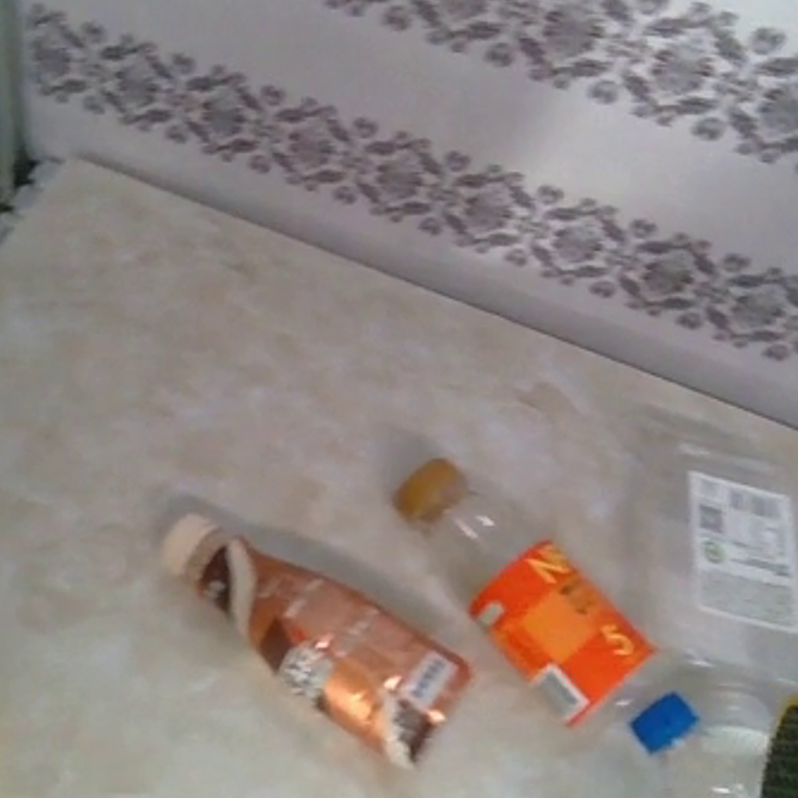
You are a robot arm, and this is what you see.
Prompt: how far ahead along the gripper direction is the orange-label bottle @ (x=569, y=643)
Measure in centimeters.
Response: 28.4 centimeters.

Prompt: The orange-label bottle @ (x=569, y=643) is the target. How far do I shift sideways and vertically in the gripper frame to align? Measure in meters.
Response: Right: 0.126 meters, down: 0.236 meters.

